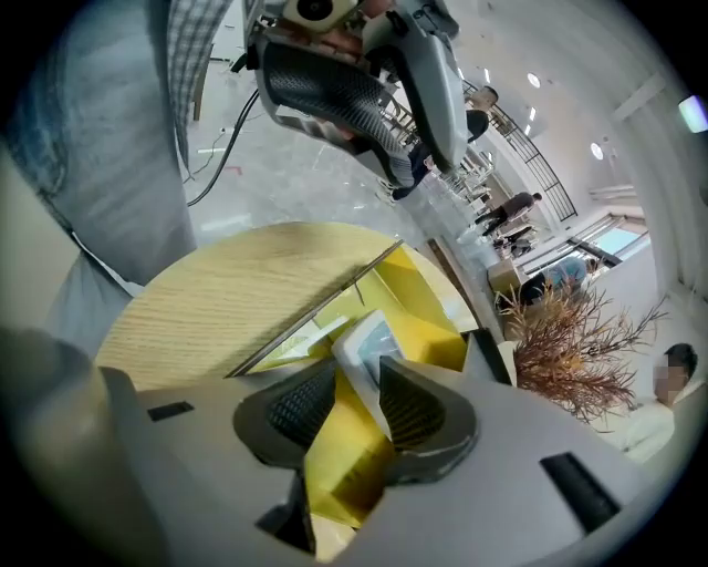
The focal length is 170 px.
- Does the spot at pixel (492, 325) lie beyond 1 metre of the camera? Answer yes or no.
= yes
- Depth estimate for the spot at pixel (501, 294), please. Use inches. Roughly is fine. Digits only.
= 88
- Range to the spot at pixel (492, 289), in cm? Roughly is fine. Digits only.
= 238
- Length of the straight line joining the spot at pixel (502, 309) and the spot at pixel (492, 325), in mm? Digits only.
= 723
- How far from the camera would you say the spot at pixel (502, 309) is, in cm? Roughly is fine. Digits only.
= 227
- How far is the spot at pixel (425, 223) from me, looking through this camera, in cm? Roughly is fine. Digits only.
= 220
